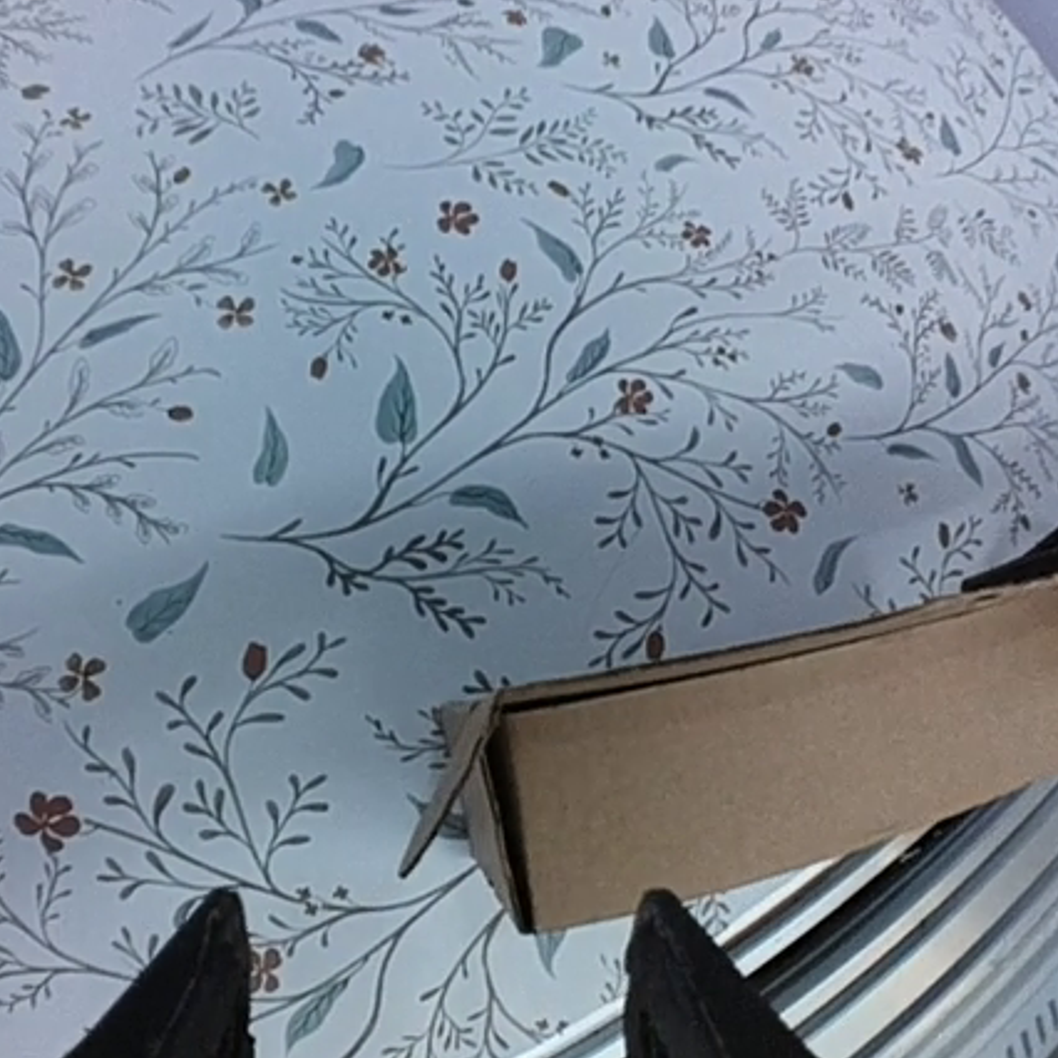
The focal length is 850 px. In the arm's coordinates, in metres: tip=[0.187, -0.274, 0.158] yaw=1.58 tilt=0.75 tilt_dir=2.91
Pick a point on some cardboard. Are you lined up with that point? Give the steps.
Cardboard: at (714, 771)
Spot straight below the gripper: (330, 822)
Offset right in the image: about 0.071 m
Offset up in the image: about 0.017 m
Image right, in the arm's axes = (cos(yaw), sin(yaw)) = (cos(1.58), sin(1.58)) = (-0.009, 1.000)
Image up, in the arm's axes = (-sin(yaw), cos(yaw)) = (-1.000, -0.009)
Move = offset right * image right + offset up * image up = 0.071 * (-0.009, 1.000) + 0.017 * (-1.000, -0.009) = (-0.018, 0.071) m
Goal = tip + move = (0.187, -0.274) + (-0.018, 0.071) = (0.169, -0.203) m
Distance to move = sqrt((-0.018)^2 + 0.071^2) = 0.073 m
Lined up (within 0.02 m)? 0.073 >= 0.02, so no
